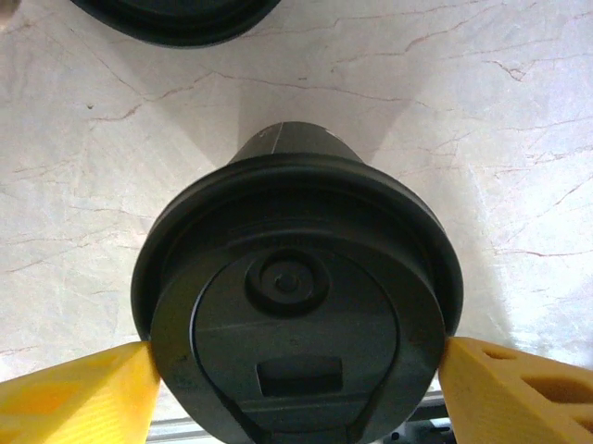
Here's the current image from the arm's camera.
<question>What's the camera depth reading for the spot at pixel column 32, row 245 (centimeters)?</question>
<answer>21.4 cm.</answer>
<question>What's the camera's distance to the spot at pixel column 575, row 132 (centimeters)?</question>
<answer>I'd estimate 18.5 cm.</answer>
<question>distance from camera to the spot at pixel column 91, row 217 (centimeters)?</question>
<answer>It's 20.6 cm away.</answer>
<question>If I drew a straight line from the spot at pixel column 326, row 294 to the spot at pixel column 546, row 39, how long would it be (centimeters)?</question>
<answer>I'd say 16.9 cm.</answer>
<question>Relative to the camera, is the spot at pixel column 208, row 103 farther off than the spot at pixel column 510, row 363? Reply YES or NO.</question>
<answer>YES</answer>
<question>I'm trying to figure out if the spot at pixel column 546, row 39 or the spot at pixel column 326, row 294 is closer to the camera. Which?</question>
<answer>I'd say the spot at pixel column 326, row 294.</answer>
